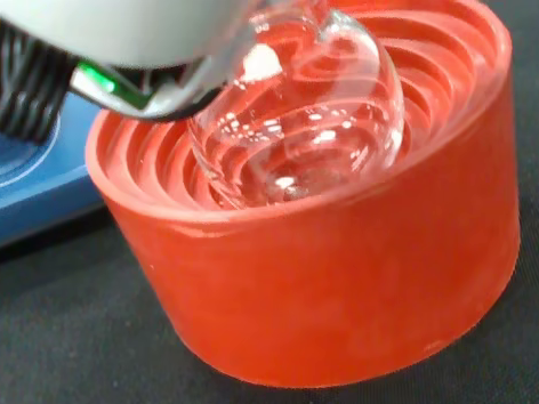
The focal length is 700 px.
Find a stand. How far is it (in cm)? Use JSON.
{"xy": [335, 275], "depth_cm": 13.1}
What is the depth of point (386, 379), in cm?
15.2
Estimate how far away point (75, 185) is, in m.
0.205
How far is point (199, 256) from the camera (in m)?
0.132
